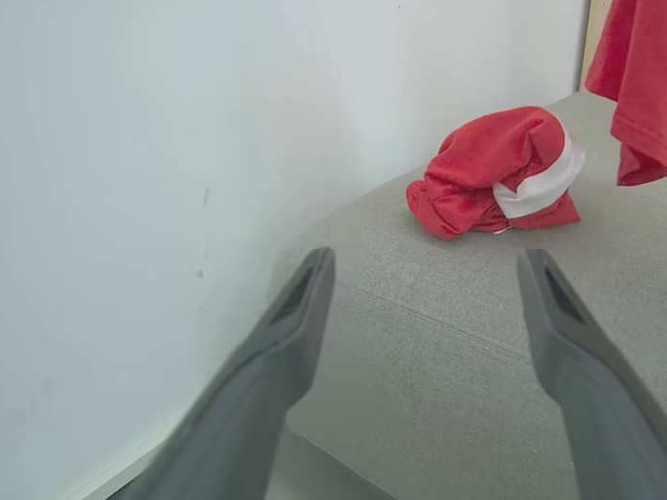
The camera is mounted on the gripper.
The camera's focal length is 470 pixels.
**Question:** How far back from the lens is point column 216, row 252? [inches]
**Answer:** Approximately 24.5 in.

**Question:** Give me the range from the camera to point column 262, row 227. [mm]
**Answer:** Roughly 663 mm from the viewpoint.

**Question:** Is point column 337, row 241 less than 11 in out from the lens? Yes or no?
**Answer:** No.

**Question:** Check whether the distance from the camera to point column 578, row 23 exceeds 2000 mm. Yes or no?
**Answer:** No.

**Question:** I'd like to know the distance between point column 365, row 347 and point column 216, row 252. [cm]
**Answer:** The distance is about 27.6 cm.

